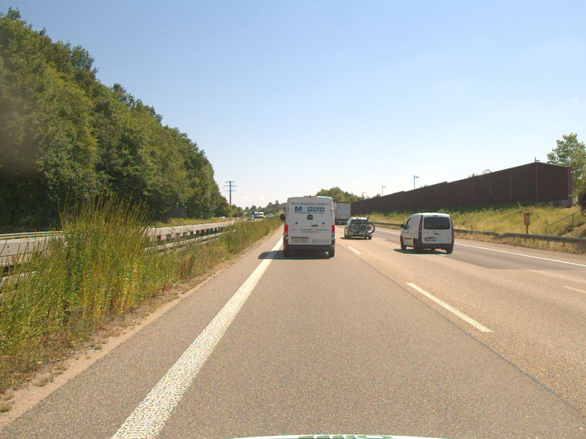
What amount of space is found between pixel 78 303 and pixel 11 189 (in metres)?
51.8

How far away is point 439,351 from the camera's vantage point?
271 inches

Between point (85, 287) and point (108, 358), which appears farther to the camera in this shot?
point (85, 287)

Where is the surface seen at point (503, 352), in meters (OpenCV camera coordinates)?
(2.48, 1.50, 6.92)

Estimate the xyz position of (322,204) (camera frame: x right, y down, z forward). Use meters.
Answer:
(1.06, -0.51, 21.27)

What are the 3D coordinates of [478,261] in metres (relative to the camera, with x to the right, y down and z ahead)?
(6.80, 1.48, 21.42)

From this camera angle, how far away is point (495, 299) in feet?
37.6

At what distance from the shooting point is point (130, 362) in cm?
636

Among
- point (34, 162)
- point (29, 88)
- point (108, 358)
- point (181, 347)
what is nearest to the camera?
point (108, 358)

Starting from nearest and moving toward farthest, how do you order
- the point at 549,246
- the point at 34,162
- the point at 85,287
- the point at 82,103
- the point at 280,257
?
the point at 85,287, the point at 280,257, the point at 549,246, the point at 34,162, the point at 82,103

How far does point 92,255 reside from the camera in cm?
919

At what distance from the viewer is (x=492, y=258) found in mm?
23706

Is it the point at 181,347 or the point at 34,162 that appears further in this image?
the point at 34,162

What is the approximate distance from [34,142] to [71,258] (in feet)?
147

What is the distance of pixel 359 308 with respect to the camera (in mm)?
9981

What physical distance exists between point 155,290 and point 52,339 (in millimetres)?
2975

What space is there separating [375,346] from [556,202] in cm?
4659

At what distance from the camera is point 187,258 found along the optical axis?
15.4 meters

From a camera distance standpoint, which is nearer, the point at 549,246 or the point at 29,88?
the point at 549,246

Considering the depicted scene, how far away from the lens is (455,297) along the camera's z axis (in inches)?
460

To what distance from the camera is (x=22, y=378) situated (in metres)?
5.73

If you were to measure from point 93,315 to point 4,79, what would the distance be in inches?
1752

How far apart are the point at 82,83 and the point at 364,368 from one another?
77152 mm
